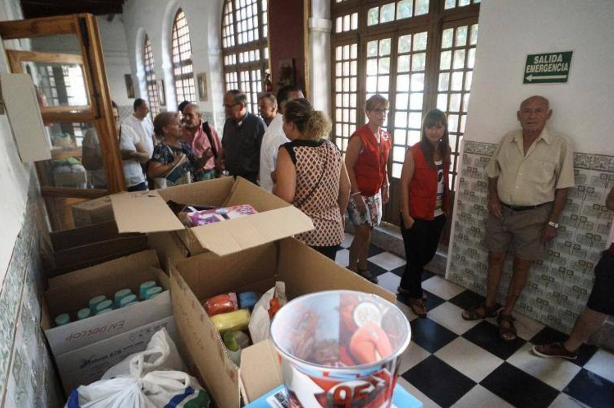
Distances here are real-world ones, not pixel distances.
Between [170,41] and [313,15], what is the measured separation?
17.6 ft

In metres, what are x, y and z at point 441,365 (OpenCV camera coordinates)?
(0.77, 0.92, 1.97)

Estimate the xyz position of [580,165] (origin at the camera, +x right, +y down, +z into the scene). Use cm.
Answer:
(154, -22, 193)

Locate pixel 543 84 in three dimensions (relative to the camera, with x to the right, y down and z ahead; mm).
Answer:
(1381, -699, 2004)

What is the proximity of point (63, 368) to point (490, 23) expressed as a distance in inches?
110

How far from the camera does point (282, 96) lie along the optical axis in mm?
3212

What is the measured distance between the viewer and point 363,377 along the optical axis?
480mm

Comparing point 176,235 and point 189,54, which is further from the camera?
point 189,54

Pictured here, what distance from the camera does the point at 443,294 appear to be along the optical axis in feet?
8.62

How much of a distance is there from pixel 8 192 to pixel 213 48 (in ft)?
18.3

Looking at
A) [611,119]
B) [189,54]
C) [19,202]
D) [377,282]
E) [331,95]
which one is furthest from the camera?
[189,54]

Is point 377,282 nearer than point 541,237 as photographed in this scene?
No

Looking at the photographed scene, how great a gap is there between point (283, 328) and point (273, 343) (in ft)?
0.23

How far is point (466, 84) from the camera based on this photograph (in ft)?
8.64

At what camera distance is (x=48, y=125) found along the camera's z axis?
223 cm

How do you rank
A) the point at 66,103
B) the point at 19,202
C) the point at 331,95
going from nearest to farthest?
1. the point at 19,202
2. the point at 66,103
3. the point at 331,95

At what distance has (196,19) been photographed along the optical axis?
243 inches

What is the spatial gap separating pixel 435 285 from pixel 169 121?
2386 millimetres

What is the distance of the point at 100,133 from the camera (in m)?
2.14

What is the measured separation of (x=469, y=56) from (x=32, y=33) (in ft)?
9.33

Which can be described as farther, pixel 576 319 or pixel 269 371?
pixel 576 319

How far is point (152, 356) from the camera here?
41.7 inches

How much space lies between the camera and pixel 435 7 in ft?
8.88
